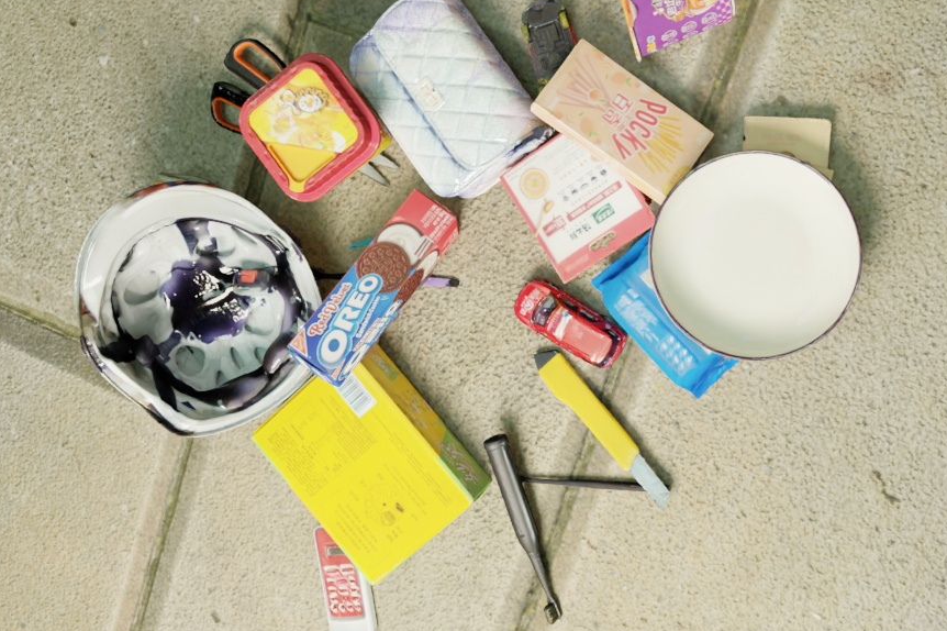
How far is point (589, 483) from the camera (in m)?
1.037
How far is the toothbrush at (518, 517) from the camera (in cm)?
105.3
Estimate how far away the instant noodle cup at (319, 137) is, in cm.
100.0
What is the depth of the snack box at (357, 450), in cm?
107.1
